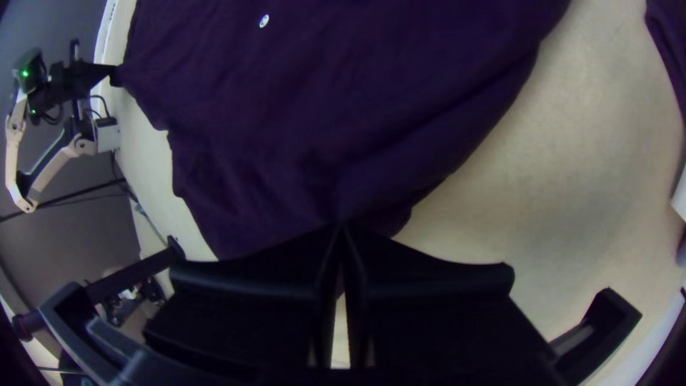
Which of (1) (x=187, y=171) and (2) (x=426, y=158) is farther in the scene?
(1) (x=187, y=171)

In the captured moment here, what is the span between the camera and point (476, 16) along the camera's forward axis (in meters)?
0.086

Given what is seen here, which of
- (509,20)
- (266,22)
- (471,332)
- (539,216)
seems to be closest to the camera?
(471,332)

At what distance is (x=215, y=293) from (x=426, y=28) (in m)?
0.123

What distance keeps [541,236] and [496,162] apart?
5.3 centimetres

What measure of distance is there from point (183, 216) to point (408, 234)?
0.264 meters

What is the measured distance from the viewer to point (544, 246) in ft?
0.325

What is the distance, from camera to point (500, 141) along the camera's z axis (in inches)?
4.09

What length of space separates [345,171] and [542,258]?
0.129 m

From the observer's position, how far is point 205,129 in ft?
0.633

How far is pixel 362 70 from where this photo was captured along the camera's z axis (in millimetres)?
118

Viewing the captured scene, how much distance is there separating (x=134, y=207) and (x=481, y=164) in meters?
0.541

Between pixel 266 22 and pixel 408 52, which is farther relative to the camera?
pixel 266 22

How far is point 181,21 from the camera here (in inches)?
7.16

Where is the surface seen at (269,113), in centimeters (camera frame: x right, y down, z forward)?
(-4.8, -3.3, 15.2)

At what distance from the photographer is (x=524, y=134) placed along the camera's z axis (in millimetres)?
97

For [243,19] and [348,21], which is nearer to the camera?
[348,21]

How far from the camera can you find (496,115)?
9.5cm

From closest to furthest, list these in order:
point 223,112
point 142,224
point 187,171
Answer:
1. point 223,112
2. point 187,171
3. point 142,224

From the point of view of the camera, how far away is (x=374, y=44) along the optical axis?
110 mm

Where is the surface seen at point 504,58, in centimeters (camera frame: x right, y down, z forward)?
(7.0, -4.6, 8.3)

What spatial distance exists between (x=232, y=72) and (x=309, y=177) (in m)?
0.098

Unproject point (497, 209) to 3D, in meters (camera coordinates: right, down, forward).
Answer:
(0.081, 0.024, 0.110)
